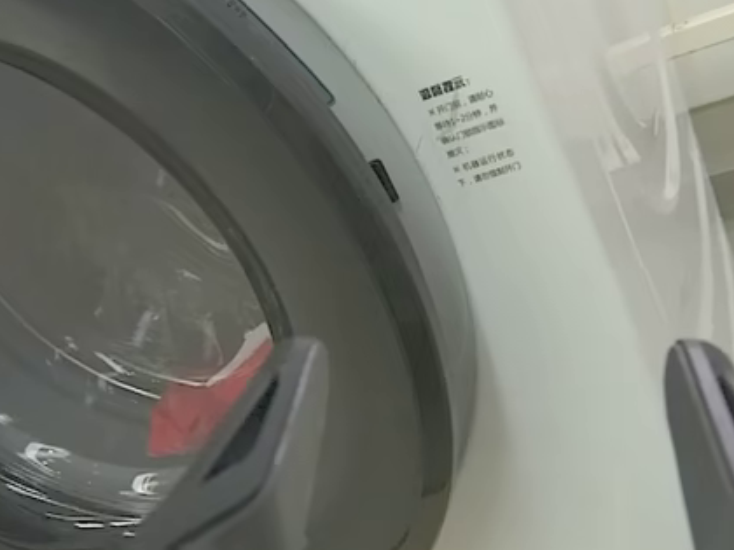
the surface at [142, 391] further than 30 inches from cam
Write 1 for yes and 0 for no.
0
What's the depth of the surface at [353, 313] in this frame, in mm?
354 millimeters
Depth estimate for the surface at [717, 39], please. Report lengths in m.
1.023 meters
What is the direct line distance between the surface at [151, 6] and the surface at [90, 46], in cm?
4.6 centimeters
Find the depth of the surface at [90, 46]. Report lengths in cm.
33.6 centimeters
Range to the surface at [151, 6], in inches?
11.9 inches
